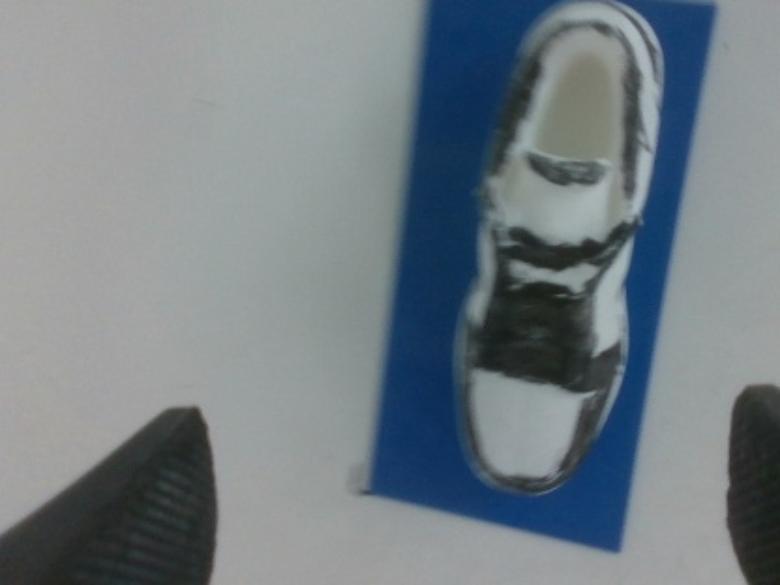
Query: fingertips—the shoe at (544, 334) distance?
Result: About 5.4 inches
